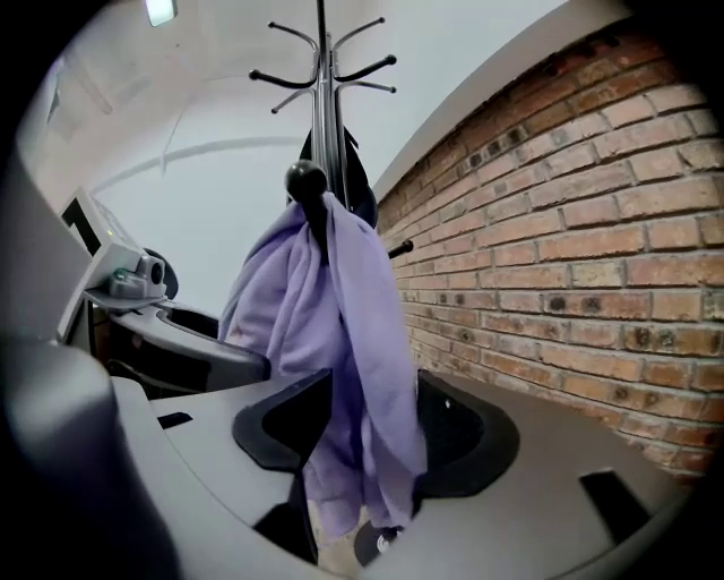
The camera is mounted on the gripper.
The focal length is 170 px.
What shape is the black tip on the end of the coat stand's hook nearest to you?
It is round, like a ball.
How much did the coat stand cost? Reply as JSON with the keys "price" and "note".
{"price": null, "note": "The photo can't show what the coat stand cost."}
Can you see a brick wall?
Yes, on the right.
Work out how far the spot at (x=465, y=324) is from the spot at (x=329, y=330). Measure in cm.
approx. 53.6 centimetres
